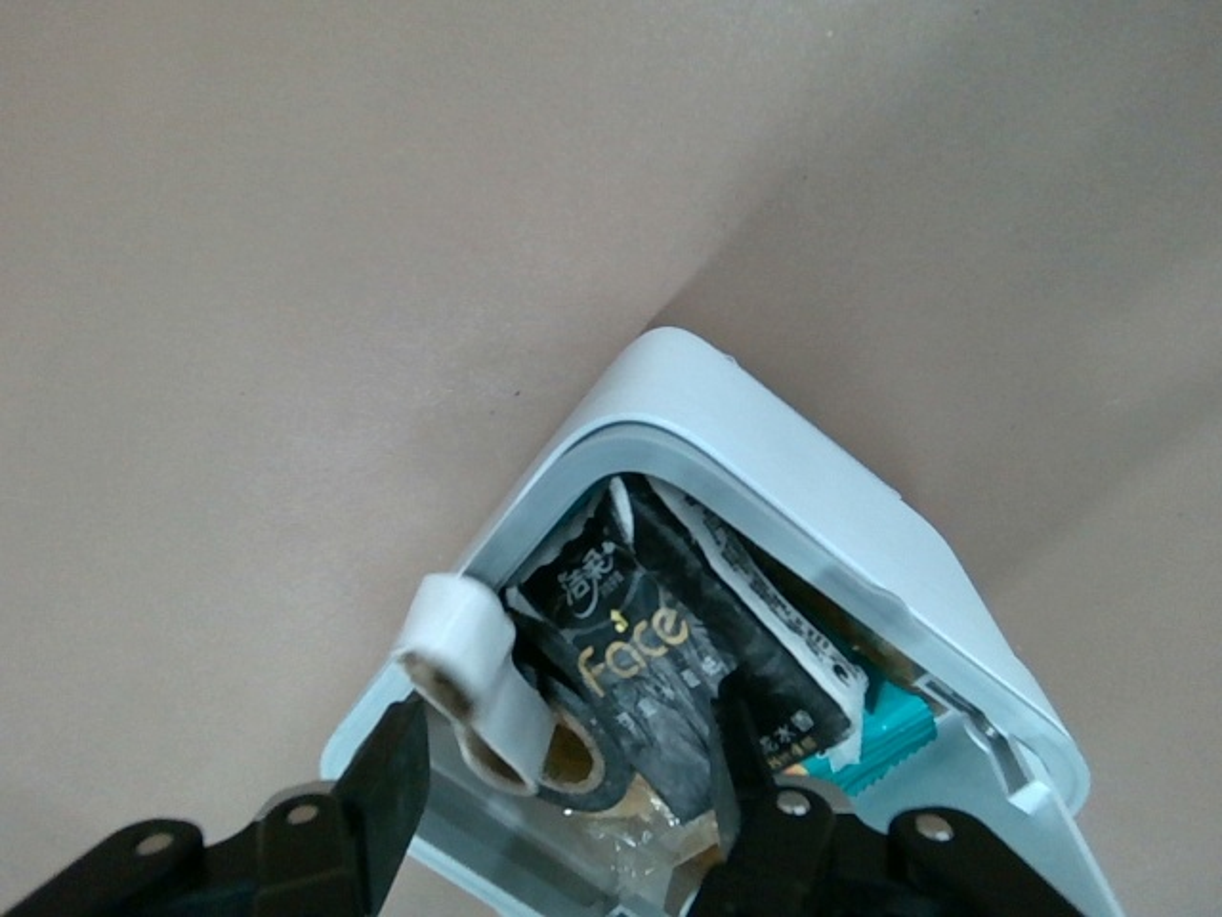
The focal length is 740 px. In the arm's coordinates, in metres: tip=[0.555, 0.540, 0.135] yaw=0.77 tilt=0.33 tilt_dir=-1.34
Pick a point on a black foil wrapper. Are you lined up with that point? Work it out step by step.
Black foil wrapper: at (659, 660)
Going straight down, the gripper lands at: (578, 694)
Error right in the image: about 0.020 m
Error up in the image: about 0.013 m
Image right, in the arm's axes = (cos(yaw), sin(yaw)) = (cos(0.77), sin(0.77)) = (0.718, 0.696)
Image up, in the arm's axes = (-sin(yaw), cos(yaw)) = (-0.696, 0.718)
Move = error right * image right + error up * image up = 0.020 * (0.718, 0.696) + 0.013 * (-0.696, 0.718) = (0.005, 0.023) m
Goal = tip + move = (0.555, 0.540) + (0.005, 0.023) = (0.560, 0.563) m
Length of the move = sqrt(0.005^2 + 0.023^2) = 0.024 m
Lined up (within 0.02 m)? 0.024 >= 0.02, so no
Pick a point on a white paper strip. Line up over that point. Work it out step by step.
White paper strip: at (464, 660)
Going straight down, the gripper lands at: (578, 694)
Error right in the image: about -0.018 m
Error up in the image: about 0.024 m
Image right, in the arm's axes = (cos(yaw), sin(yaw)) = (cos(0.77), sin(0.77)) = (0.718, 0.696)
Image up, in the arm's axes = (-sin(yaw), cos(yaw)) = (-0.696, 0.718)
Move = error right * image right + error up * image up = -0.018 * (0.718, 0.696) + 0.024 * (-0.696, 0.718) = (-0.030, 0.005) m
Goal = tip + move = (0.555, 0.540) + (-0.030, 0.005) = (0.525, 0.545) m
Length of the move = sqrt((-0.030)^2 + 0.005^2) = 0.030 m
Lined up before the move (within 0.02 m)? 0.030 >= 0.02, so no
